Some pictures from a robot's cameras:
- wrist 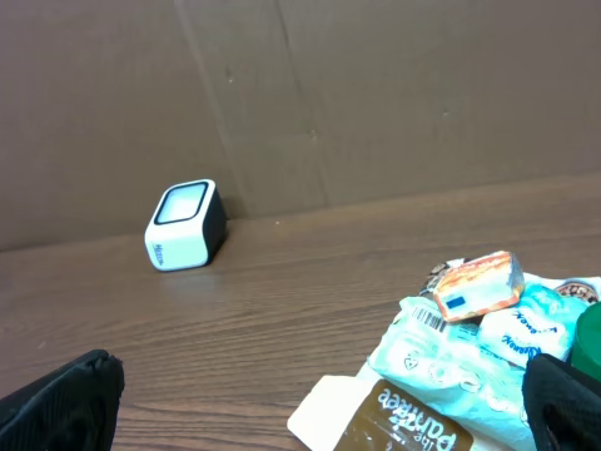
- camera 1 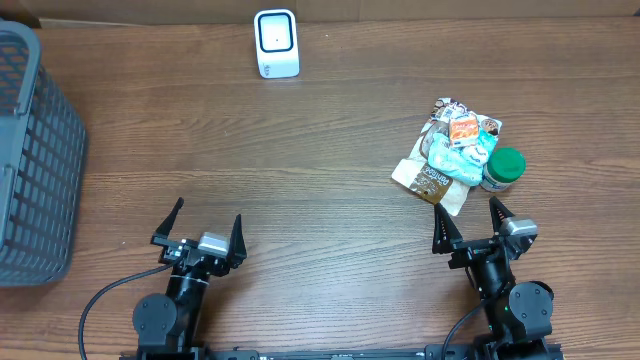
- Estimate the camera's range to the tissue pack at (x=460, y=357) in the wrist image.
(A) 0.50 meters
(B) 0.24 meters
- B
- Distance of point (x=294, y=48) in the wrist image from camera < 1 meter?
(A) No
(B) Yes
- B
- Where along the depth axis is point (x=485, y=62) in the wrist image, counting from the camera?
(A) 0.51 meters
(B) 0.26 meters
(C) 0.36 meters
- A
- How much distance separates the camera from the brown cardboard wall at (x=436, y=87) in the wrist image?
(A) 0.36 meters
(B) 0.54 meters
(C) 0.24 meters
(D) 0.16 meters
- B
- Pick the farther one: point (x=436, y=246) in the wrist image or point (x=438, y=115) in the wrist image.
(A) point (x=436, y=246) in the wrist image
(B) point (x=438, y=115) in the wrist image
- B
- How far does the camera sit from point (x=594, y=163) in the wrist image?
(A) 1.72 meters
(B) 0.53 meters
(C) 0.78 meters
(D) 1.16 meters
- B
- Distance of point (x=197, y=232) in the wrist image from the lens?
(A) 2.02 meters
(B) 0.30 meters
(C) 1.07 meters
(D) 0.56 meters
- D
